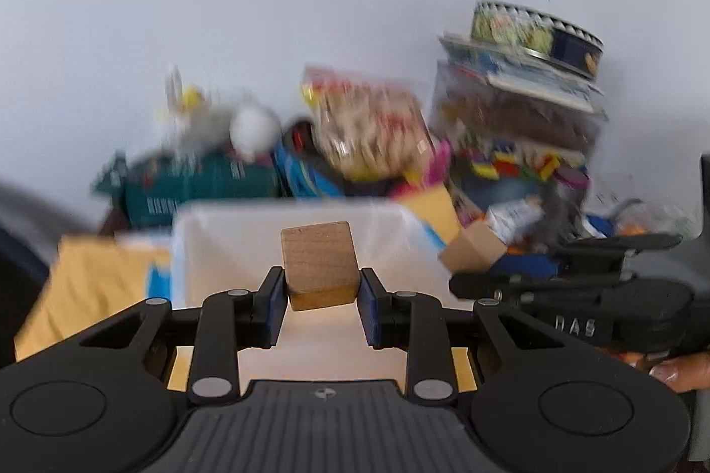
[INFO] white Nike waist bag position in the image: No white Nike waist bag visible
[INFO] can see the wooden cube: 1
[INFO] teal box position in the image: (201,187)
